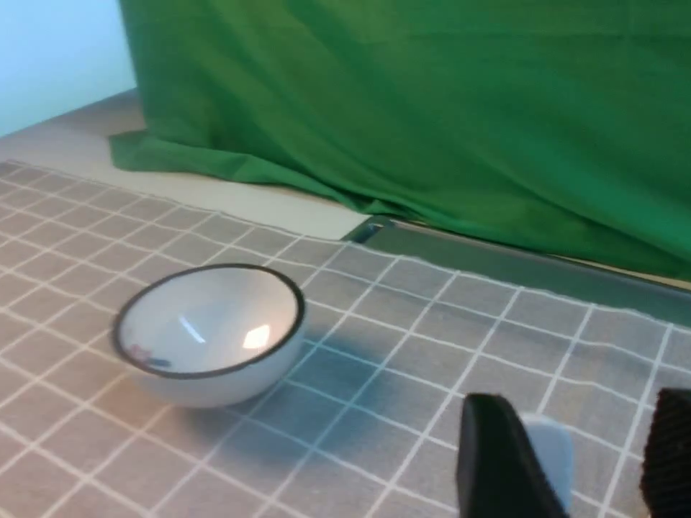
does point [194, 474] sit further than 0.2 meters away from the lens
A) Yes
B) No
A) Yes
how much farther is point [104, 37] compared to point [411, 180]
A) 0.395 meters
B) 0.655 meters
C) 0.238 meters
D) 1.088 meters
D) 1.088 meters
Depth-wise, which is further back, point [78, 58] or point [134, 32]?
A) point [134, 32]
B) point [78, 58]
B) point [78, 58]
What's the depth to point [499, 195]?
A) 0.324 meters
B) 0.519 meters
B) 0.519 meters
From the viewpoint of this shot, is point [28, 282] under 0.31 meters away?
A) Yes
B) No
B) No
